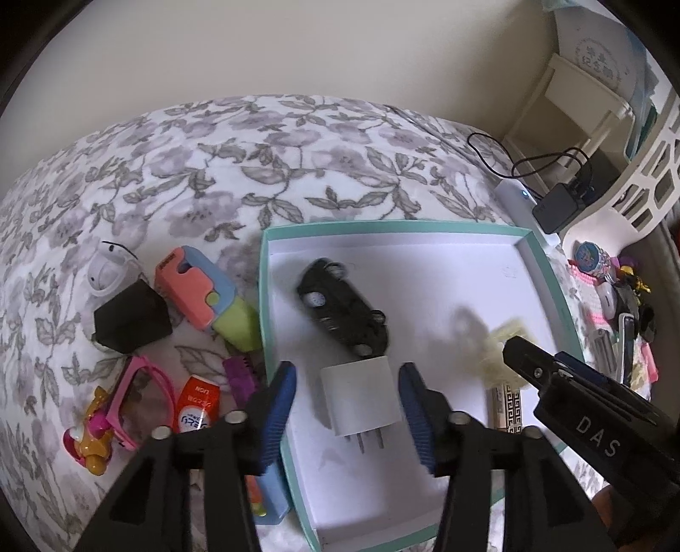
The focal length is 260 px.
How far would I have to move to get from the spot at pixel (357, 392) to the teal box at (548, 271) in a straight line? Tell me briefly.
That's roughly 0.250 metres.
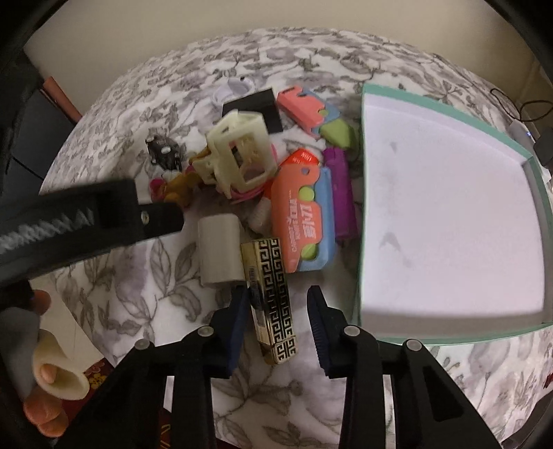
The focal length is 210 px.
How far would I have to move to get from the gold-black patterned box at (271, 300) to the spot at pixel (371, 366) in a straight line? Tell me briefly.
That's roughly 0.070 metres.
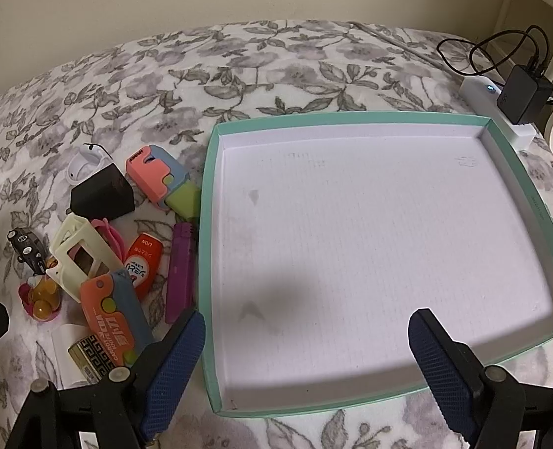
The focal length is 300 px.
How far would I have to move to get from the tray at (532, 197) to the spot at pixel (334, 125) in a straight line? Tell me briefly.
That's roughly 0.201 metres.
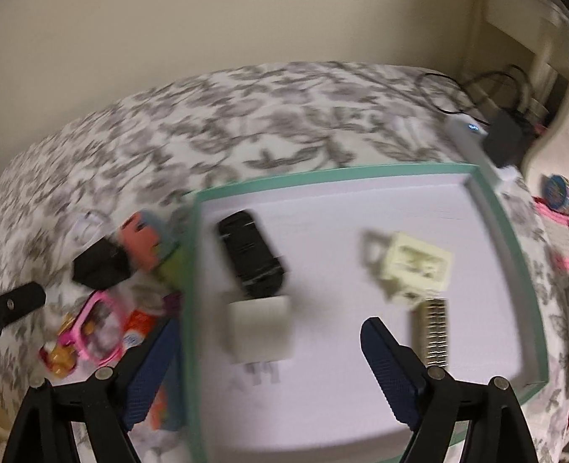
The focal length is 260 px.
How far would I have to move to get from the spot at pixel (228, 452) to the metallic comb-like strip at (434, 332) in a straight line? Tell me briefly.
That's roughly 0.172 metres.
